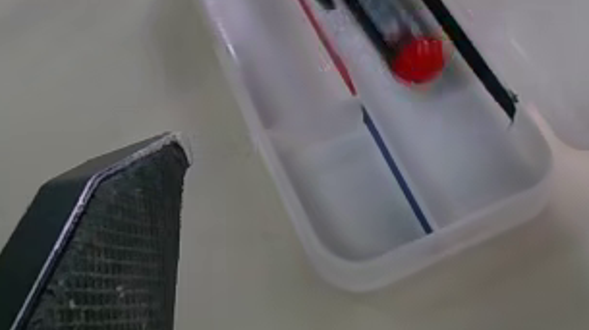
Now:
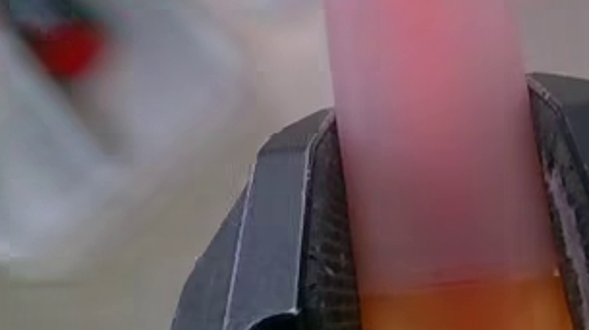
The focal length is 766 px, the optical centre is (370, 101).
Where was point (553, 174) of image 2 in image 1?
on the gripper
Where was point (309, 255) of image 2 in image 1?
on the gripper
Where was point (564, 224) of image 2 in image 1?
on the gripper
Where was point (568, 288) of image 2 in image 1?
on the gripper
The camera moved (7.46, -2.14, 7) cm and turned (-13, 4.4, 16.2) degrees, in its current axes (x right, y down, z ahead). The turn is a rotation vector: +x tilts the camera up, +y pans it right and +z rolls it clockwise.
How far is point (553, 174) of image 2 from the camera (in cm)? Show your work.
Same point in image 1: it moves with the camera, so can't triangulate
Depth ≈ 8.4 cm
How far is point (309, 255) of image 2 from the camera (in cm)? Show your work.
Same point in image 1: it moves with the camera, so can't triangulate
Depth ≈ 7.1 cm
